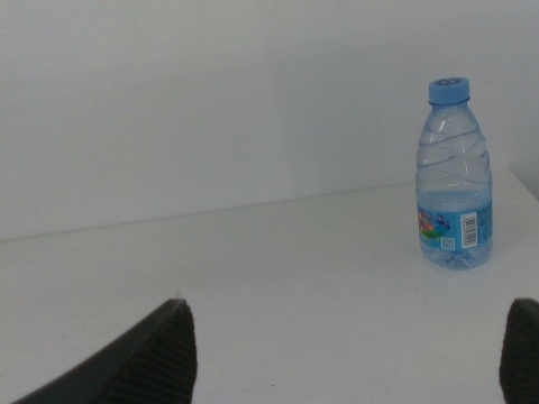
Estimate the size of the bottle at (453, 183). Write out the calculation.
Actual size ≈ 16.4 cm
Opposite edges: (453, 77), (453, 268)
Size in the image = 268 − 77 = 191 px
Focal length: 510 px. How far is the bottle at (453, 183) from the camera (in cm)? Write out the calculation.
Depth = focal length × actual size / size in the image = 510 × 16.4 / 191 = 43.8 cm
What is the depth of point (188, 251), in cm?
55.7
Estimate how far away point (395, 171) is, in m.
0.638
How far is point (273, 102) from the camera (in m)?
0.598
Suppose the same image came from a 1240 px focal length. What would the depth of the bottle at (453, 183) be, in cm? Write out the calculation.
Depth = focal length × actual size / size in the image = 1240 × 16.4 / 191 = 106.5 cm
